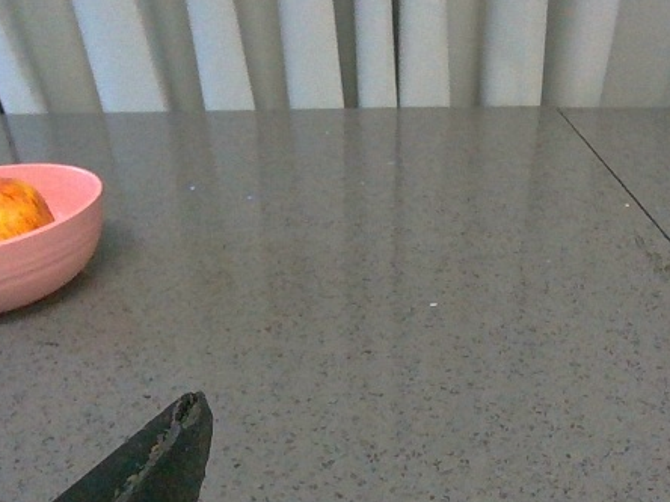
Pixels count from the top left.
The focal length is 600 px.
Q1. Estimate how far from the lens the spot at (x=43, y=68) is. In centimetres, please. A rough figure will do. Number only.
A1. 76

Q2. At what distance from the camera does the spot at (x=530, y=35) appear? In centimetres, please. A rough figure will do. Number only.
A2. 68

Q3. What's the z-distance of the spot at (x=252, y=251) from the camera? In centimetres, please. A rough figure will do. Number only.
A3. 41

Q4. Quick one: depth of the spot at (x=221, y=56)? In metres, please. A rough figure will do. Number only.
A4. 0.71

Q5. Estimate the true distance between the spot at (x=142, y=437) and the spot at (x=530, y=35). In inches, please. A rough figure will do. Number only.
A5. 27

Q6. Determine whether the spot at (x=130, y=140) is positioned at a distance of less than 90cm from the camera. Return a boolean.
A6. True

